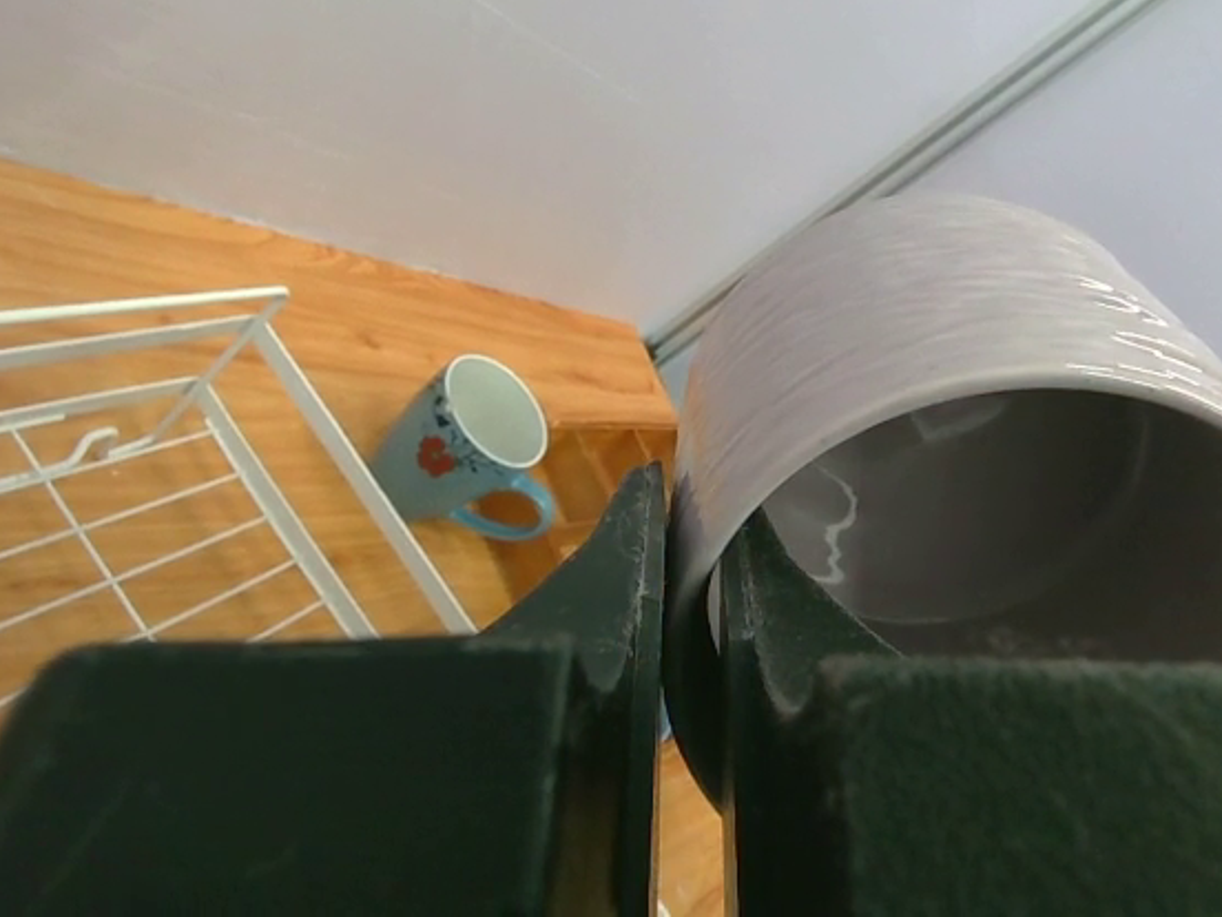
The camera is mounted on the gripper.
width of the blue-grey mug (centimeters) = 9.4
est. distance the blue-grey mug at (470, 439) to the dish rack at (193, 419) (centimeters) = 15.6
